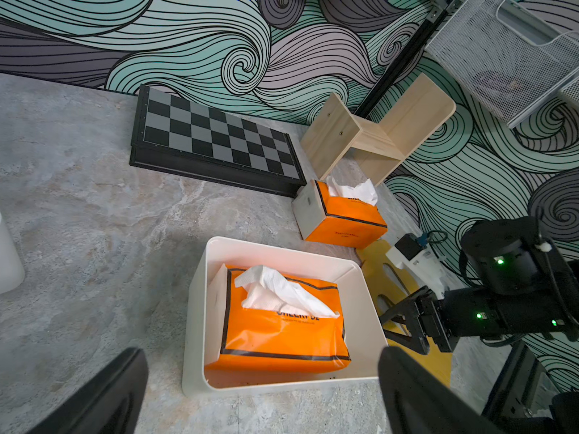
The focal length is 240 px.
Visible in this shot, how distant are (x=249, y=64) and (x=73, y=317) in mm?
556

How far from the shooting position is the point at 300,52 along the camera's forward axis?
23.80 inches

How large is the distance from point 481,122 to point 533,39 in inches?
6.63

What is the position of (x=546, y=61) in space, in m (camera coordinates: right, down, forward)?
(0.490, -0.281, 0.536)

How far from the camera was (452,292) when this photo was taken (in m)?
0.360

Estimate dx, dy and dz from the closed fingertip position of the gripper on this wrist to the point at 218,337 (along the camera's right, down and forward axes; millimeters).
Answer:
(-57, 54, 127)

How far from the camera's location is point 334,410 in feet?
1.011

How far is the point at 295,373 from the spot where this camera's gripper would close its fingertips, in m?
0.210

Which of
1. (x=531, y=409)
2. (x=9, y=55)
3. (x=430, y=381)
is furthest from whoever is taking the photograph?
(x=531, y=409)

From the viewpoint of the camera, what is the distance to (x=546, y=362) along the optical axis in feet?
2.133

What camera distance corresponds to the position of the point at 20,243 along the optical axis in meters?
0.223

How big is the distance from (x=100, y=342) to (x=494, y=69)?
83.2cm

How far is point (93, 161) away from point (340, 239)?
1.404ft

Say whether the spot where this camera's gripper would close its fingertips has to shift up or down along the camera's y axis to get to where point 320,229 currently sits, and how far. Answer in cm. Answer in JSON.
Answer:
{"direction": "up", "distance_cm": 3.1}

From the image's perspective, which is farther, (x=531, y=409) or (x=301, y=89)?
(x=301, y=89)

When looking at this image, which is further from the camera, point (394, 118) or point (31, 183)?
point (394, 118)

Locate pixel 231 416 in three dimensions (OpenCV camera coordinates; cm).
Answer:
(-6.1, 19.5, 24.5)

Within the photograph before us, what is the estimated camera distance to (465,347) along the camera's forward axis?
0.527 metres

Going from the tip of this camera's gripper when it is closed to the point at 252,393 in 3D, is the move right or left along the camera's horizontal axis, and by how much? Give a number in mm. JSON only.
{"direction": "left", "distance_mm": 27}

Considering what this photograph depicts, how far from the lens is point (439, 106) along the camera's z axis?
0.612 metres

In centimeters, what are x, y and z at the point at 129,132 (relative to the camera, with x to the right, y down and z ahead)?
(-26.8, -13.2, 38.0)

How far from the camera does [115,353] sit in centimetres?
21.9

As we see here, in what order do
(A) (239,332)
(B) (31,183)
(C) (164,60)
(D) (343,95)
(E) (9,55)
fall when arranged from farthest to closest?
1. (D) (343,95)
2. (C) (164,60)
3. (E) (9,55)
4. (B) (31,183)
5. (A) (239,332)

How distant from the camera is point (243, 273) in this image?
0.251 meters

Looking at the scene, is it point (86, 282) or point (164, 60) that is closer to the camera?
point (86, 282)

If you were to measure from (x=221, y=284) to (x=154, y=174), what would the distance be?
0.725 ft

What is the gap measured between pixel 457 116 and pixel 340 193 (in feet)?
1.603
